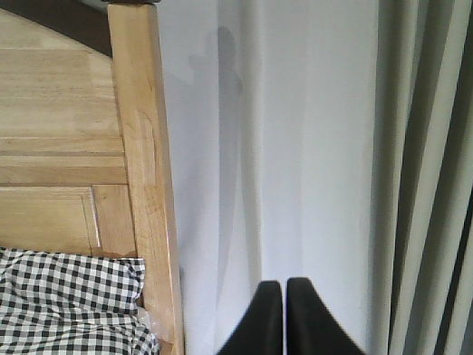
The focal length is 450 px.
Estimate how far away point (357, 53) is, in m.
0.830
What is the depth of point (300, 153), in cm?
94.5
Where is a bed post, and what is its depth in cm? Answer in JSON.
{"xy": [131, 22], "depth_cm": 68.2}
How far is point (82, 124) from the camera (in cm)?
75.5
